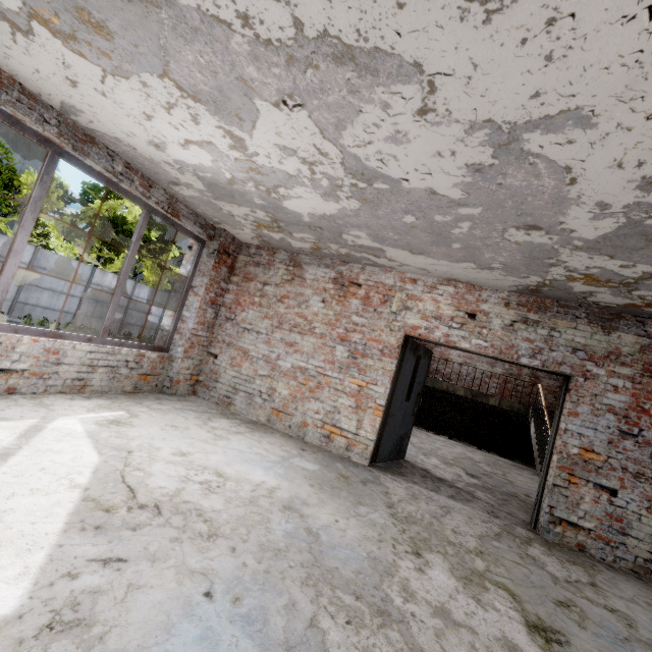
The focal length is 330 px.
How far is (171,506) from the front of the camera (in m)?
2.57

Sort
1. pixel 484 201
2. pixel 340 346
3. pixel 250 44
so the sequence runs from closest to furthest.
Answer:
1. pixel 250 44
2. pixel 484 201
3. pixel 340 346

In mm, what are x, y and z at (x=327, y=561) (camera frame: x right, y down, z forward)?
(12, 1783, 2465)

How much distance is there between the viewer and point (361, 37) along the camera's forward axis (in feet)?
5.85

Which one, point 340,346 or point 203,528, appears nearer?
point 203,528

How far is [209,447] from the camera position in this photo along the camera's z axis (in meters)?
3.99

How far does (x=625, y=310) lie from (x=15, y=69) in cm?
735

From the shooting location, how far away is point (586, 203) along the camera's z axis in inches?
101

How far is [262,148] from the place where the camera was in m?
3.12

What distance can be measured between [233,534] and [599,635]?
2.97 metres

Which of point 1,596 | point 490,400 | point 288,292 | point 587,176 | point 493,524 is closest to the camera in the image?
point 1,596

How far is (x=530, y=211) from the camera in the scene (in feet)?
9.39

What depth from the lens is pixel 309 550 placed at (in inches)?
99.8

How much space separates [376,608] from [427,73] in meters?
3.32

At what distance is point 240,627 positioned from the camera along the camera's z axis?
5.61ft

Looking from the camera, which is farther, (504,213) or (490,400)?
(490,400)

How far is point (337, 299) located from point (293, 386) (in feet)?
5.69

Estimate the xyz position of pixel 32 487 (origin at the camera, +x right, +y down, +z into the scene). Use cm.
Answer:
(-208, 115, 231)

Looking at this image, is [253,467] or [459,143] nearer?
[459,143]

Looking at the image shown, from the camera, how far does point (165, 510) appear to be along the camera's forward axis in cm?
250

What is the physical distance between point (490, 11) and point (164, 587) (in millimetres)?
3347

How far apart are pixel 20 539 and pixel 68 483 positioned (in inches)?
26.5

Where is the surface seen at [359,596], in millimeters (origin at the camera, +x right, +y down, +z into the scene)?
(223, 1821, 2195)
